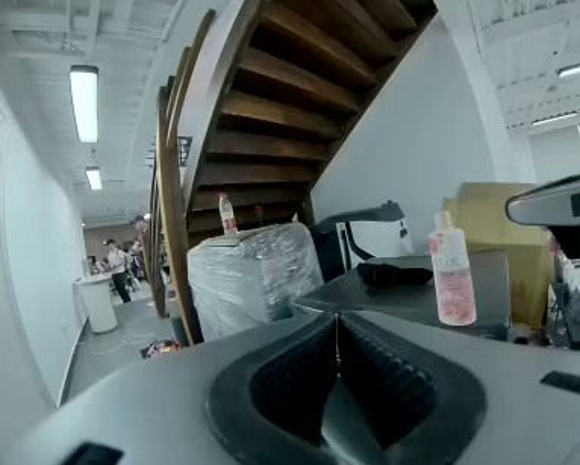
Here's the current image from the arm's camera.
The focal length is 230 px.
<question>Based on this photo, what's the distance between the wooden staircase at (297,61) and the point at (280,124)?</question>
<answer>The point at (280,124) lies at a distance from the wooden staircase at (297,61) of about 0.43 m.</answer>
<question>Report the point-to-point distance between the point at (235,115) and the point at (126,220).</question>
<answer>The vector from the point at (235,115) to the point at (126,220) has a length of 4.63 m.</answer>
